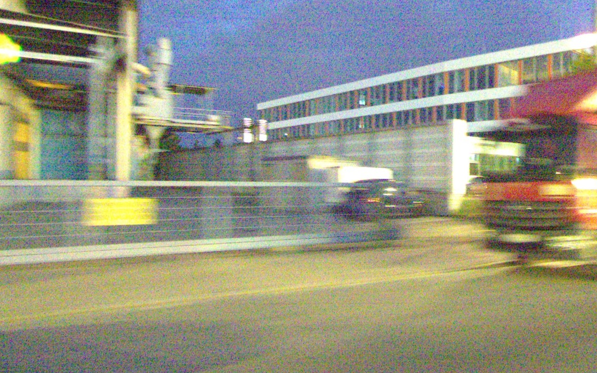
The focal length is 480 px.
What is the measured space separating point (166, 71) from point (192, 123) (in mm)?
3803

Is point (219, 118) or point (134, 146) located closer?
point (134, 146)

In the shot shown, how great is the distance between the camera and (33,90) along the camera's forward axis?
29.9m

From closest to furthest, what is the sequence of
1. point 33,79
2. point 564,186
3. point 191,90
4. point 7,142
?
point 564,186
point 7,142
point 33,79
point 191,90

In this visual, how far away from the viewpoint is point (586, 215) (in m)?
6.59

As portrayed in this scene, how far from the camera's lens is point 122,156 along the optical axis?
28950 millimetres

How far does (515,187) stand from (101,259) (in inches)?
292

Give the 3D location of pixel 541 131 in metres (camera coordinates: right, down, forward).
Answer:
(4.01, -0.87, 7.39)

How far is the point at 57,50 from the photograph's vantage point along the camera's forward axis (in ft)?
78.8

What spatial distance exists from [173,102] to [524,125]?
2966 cm

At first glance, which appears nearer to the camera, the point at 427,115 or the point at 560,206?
the point at 560,206

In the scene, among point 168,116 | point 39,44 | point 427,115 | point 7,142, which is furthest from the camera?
point 427,115

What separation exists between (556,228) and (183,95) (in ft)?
108

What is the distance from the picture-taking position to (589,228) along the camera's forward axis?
6616mm

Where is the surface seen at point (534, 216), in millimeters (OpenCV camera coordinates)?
(3792, 478, 7230)

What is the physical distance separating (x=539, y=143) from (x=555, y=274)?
2.53 metres

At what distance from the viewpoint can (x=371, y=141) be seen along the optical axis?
79.1 ft

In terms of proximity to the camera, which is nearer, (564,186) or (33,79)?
(564,186)

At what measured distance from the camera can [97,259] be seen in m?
9.11

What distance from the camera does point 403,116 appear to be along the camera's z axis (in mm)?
62378

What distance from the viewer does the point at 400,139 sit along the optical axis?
2236 centimetres

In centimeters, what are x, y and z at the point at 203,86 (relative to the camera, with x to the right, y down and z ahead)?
(-660, -679, 3482)

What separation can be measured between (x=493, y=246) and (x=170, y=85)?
104 feet
